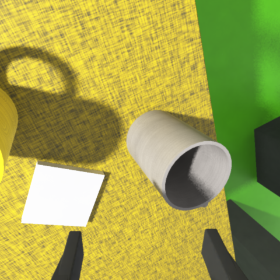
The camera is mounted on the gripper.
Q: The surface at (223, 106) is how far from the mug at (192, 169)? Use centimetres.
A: 124.3 centimetres.
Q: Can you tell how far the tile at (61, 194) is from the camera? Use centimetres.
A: 25.9 centimetres.
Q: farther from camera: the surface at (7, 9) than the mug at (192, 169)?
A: No.
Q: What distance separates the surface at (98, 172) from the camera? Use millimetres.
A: 271 millimetres.
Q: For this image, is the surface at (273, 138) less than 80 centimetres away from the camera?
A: No.
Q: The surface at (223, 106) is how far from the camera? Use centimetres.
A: 140.0 centimetres.
